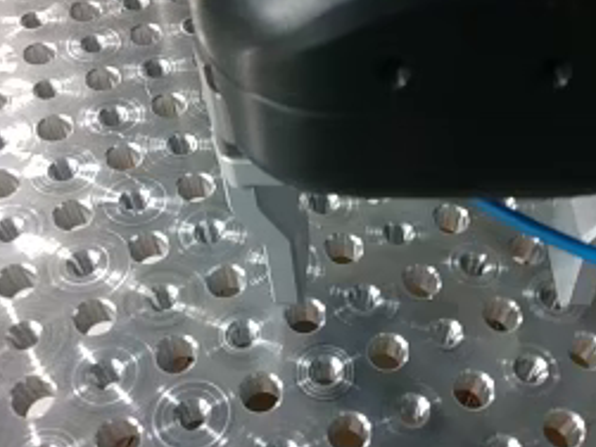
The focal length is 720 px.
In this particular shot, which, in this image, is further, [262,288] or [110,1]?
[110,1]

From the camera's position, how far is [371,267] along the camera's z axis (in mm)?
168

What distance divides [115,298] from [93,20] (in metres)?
0.092

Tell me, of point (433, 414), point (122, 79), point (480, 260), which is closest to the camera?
point (433, 414)

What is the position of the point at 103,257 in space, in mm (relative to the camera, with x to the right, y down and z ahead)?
(-44, 8, 170)

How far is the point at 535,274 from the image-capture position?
166mm

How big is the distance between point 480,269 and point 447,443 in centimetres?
4.4

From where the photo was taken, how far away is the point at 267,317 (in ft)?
0.528

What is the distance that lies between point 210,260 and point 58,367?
0.127 ft

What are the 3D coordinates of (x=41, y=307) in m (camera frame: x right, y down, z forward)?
(-0.055, 0.018, 0.163)

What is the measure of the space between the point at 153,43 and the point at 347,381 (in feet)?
0.375

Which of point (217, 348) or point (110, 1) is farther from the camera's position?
point (110, 1)

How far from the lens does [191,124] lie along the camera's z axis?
0.634 ft

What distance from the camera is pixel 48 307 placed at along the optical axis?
0.163 m

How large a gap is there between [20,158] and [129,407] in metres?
0.073

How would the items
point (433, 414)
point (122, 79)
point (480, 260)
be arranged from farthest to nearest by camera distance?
1. point (122, 79)
2. point (480, 260)
3. point (433, 414)

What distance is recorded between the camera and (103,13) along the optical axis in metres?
0.218

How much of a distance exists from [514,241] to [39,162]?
11.8 cm

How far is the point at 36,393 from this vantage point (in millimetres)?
152

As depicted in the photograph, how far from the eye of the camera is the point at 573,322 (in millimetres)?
159

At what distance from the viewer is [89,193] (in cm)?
18.1

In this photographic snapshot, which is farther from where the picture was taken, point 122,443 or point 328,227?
point 328,227

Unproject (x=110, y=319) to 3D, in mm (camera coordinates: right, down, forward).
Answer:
(-41, 21, 163)
